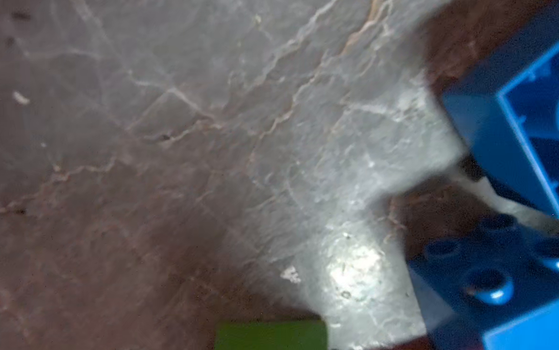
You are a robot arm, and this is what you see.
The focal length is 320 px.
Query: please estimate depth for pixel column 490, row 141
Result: 7.6cm.
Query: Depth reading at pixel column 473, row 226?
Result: 9.6cm.
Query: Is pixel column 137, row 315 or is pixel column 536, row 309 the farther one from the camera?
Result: Pixel column 137, row 315.
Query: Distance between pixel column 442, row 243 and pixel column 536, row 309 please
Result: 2.6cm.
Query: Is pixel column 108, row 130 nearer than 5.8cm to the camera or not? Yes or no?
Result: No.
